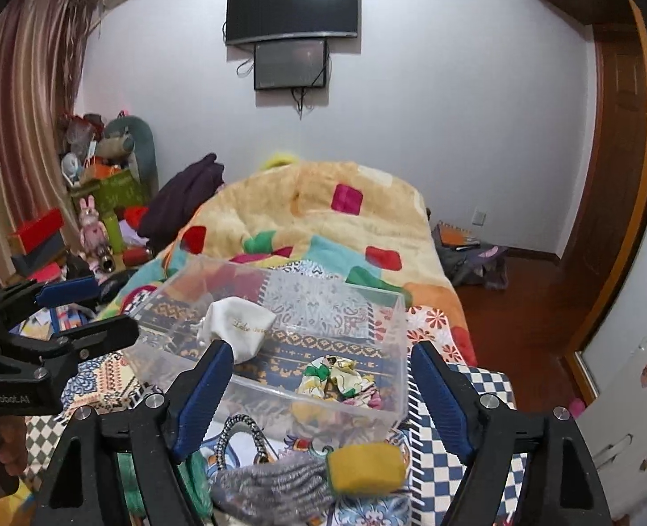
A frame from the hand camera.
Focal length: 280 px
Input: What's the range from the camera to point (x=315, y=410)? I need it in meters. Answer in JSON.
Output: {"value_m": 0.17}
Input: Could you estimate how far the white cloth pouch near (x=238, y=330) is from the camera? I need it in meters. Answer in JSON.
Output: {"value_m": 0.25}
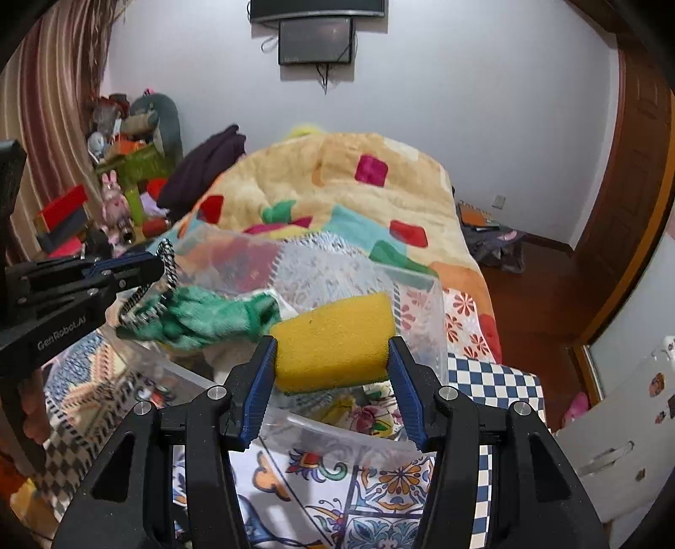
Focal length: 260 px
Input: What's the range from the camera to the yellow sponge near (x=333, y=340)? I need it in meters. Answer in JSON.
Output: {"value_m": 0.12}
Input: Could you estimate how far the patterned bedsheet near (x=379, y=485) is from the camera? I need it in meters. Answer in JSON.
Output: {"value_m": 0.14}
